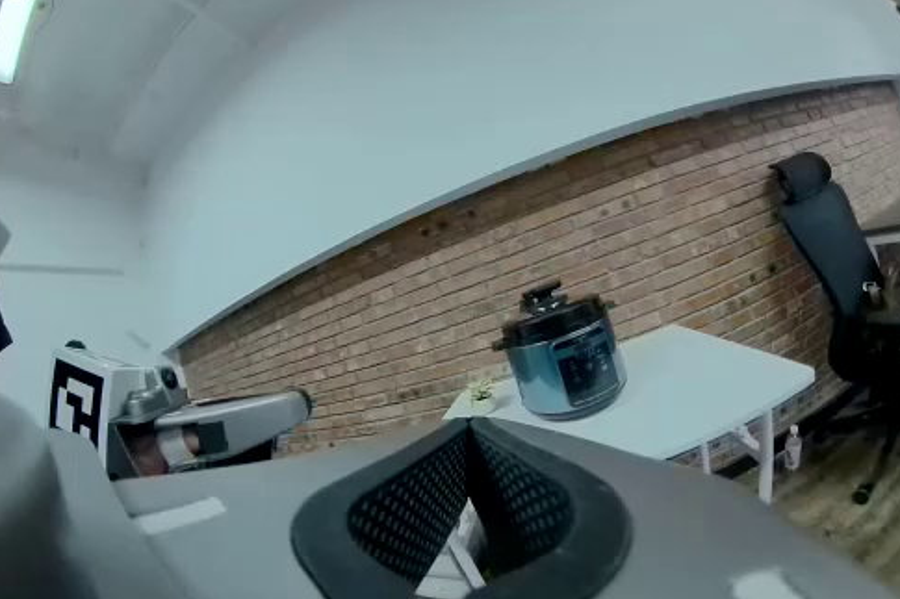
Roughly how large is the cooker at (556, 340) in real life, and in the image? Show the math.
Actual size: about 29.3 cm
Edge pixels: (531, 290), (594, 412)
Size in pixels = sqrt((594 - 531)^2 + (412 - 290)^2) = 137 px
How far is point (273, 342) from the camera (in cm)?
127.7
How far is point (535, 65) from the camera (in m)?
0.834
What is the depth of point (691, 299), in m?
0.822
